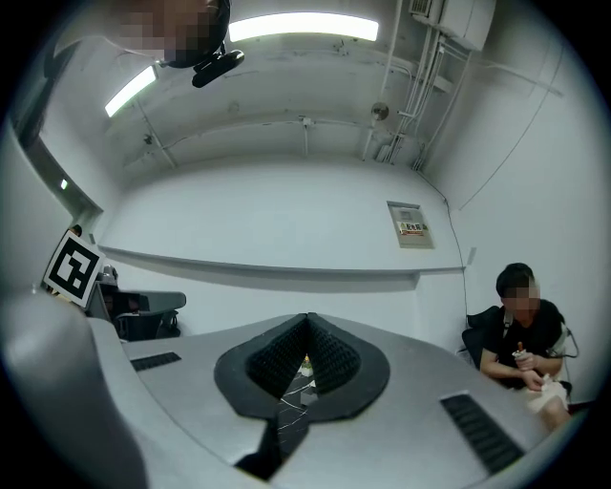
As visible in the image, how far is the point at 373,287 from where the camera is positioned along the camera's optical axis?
3.833 feet

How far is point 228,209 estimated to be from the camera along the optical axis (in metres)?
1.330

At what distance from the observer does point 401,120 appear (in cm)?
128.3

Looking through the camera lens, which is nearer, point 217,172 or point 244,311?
point 244,311

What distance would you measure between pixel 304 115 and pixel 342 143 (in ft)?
2.081

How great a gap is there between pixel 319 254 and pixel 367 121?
1803 millimetres

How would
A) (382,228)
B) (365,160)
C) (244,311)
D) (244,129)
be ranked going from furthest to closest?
(365,160)
(244,129)
(382,228)
(244,311)

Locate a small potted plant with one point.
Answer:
(307, 362)

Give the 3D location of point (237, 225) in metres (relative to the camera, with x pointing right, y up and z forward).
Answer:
(-0.645, 0.153, 1.241)

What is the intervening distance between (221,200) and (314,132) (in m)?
1.417

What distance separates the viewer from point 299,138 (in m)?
1.665

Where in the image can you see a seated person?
(516, 334)

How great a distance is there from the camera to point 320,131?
158.8cm

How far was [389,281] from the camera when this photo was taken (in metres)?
1.191

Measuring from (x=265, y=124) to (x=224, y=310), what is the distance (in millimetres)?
2016

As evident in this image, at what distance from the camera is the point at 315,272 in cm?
118.1

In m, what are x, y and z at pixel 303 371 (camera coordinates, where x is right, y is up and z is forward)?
(-0.030, -0.870, 0.785)

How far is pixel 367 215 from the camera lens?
1.320 m

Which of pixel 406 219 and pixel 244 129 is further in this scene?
pixel 244 129
